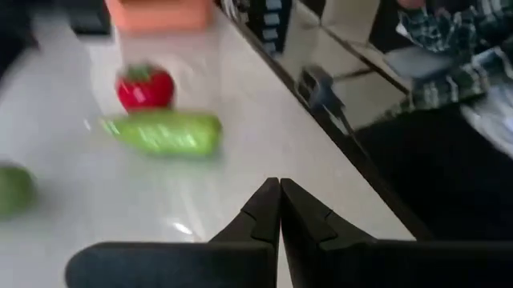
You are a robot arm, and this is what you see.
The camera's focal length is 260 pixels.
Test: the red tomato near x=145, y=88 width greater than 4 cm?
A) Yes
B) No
A)

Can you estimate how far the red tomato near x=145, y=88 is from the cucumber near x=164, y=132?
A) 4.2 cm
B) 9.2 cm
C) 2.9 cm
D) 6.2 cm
D)

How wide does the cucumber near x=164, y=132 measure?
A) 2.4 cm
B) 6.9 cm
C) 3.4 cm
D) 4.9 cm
D)

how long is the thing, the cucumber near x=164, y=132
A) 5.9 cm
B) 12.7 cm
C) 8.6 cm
B)

